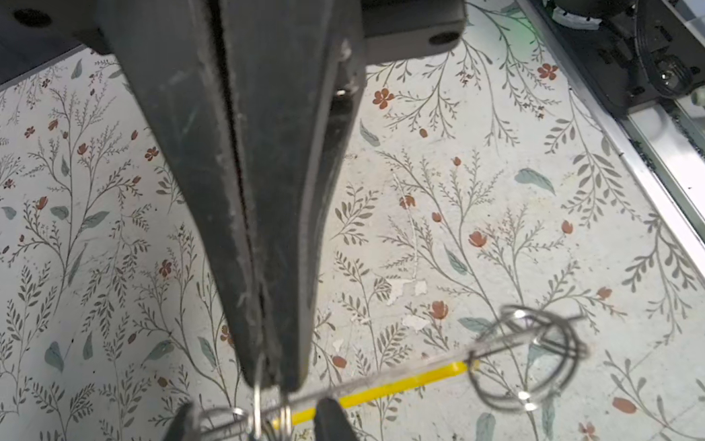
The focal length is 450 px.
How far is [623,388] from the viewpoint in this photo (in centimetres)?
32.1

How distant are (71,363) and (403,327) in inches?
11.88

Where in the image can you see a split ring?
(256, 396)

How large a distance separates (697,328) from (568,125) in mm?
143

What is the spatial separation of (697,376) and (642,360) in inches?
0.98

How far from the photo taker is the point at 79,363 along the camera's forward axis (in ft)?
1.280

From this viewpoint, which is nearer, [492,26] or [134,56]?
[134,56]

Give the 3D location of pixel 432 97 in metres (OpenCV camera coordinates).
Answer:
(0.066, -0.102, 0.412)

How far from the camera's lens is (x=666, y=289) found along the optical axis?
0.335 meters

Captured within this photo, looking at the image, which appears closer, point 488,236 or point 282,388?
point 282,388

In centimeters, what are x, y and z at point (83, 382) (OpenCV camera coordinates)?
(-24.3, 13.7, 38.4)

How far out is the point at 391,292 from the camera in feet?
1.193

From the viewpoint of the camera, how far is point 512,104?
0.396m

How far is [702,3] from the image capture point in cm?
39.6

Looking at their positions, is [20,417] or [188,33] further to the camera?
[20,417]

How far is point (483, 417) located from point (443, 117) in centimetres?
21.2

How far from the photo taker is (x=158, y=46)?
2.89 inches

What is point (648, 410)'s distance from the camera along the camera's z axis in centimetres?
31.6
